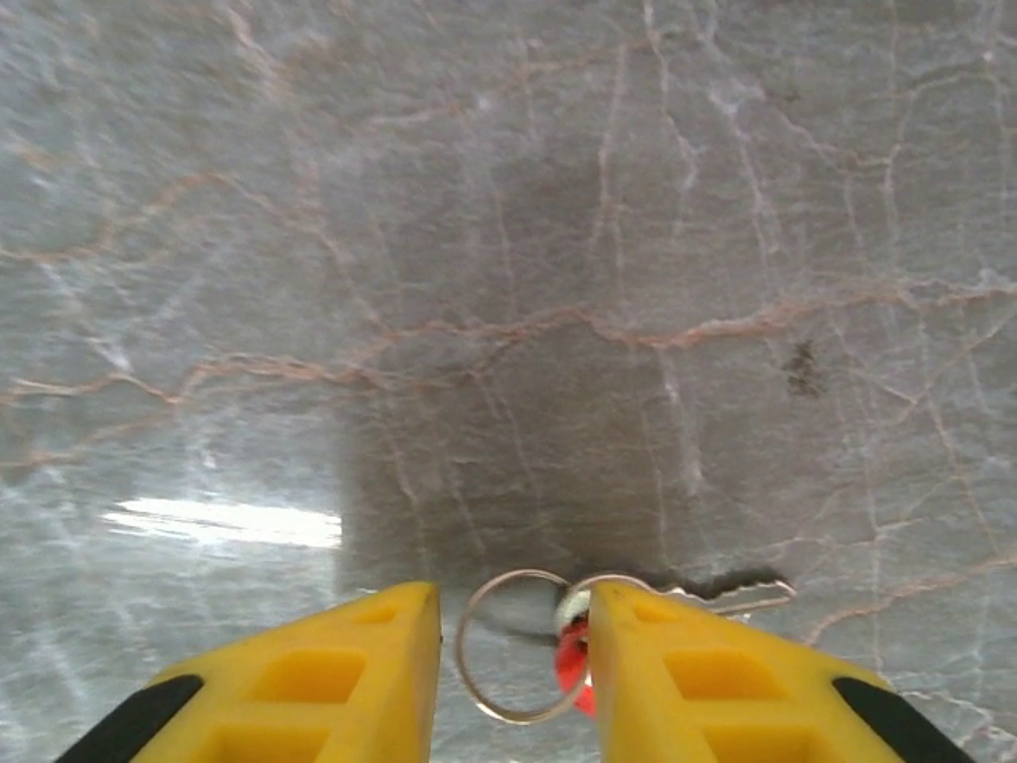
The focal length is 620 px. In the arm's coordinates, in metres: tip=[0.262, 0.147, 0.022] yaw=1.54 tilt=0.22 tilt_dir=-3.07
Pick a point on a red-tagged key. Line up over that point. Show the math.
Red-tagged key: at (568, 668)
Spot straight below the gripper: (518, 577)
Offset right in the picture: about 0.009 m
Offset up in the picture: about -0.017 m
Picture right, in the arm's axes = (cos(yaw), sin(yaw)) = (cos(1.54), sin(1.54)) = (0.031, 1.000)
Picture up, in the arm's axes = (-sin(yaw), cos(yaw)) = (-1.000, 0.031)
Move = offset right * picture right + offset up * picture up = 0.009 * (0.031, 1.000) + (-0.017) * (-1.000, 0.031) = (0.017, 0.008) m
New position = tip + move = (0.262, 0.147) + (0.017, 0.008) = (0.279, 0.155) m
Distance to move = sqrt(0.017^2 + 0.008^2) = 0.019 m
Lined up before moving (within 0.02 m)? 0.019 < 0.02, so yes
